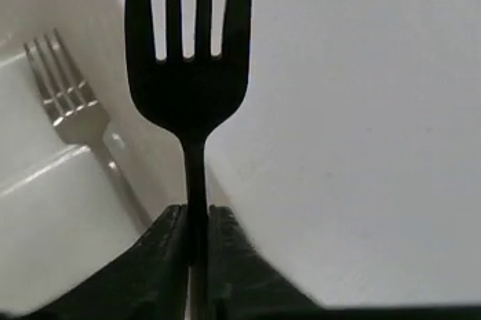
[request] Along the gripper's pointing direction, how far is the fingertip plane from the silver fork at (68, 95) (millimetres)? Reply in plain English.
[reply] Approximately 116 mm.
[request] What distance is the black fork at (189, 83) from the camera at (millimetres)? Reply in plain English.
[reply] I'd say 120 mm.
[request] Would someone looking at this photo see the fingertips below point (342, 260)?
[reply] No.
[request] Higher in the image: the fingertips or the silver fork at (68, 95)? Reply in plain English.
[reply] In the image, the silver fork at (68, 95) appears higher than the fingertips.
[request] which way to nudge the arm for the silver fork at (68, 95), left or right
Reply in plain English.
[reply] I'm going with left.
